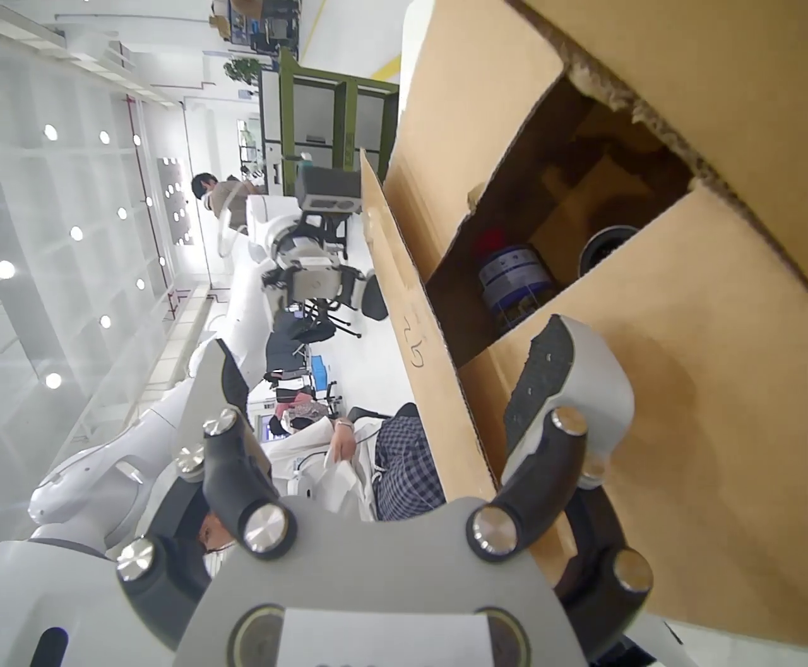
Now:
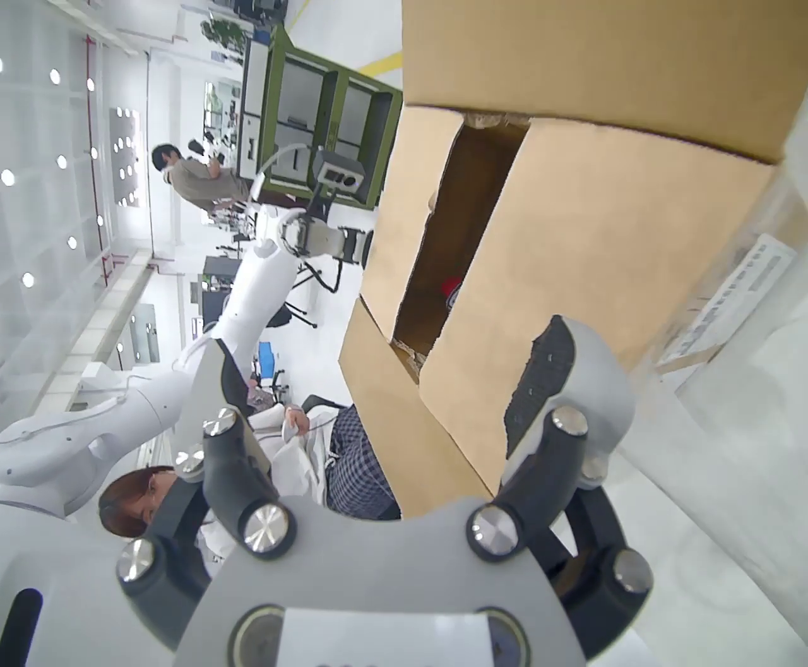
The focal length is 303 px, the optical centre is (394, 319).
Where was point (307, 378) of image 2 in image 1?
[358, 388]
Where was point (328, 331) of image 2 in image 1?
[372, 340]
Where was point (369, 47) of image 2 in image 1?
[378, 52]
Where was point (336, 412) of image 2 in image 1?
[379, 423]
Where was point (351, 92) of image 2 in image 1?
[363, 100]
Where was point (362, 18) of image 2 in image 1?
[368, 26]
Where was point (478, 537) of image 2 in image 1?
on the gripper
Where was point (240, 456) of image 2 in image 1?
on the gripper
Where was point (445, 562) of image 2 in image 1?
on the gripper
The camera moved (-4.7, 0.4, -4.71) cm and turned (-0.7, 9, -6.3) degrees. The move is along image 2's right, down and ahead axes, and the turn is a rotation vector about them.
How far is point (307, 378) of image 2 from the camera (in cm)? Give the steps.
Match in image 1: (358, 388)
Lens distortion: small
Corrected for the turn = (358, 388) rotated by (0.7, -9, 6.3) degrees = (301, 379)
Parallax in x = 301 - 307 = -6 px, too small to triangulate
Depth ≈ 313.7 cm
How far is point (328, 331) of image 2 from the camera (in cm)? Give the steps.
Match in image 1: (372, 340)
Lens distortion: small
Corrected for the turn = (372, 340) rotated by (0.7, -9, 6.3) degrees = (321, 331)
Parallax in x = 321 - 328 = -7 px, too small to triangulate
Depth ≈ 267.4 cm
